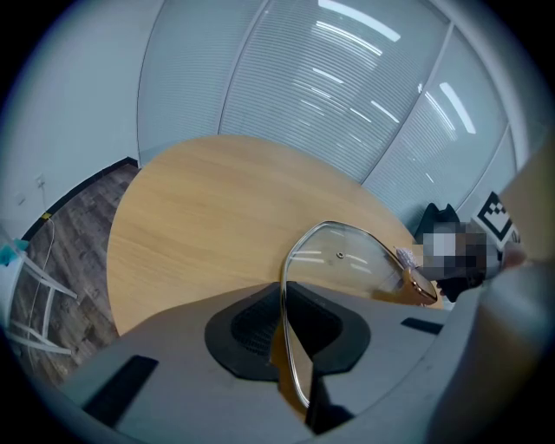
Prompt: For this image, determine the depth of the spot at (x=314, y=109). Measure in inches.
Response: Around 22.9 inches.

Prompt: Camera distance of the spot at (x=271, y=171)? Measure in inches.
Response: Around 12.2 inches.

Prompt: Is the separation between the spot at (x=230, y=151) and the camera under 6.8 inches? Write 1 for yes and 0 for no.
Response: 0

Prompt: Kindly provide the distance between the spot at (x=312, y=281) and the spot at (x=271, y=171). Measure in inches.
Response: Around 10.4 inches.

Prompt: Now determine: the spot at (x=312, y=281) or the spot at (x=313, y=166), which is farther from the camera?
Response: The spot at (x=313, y=166).

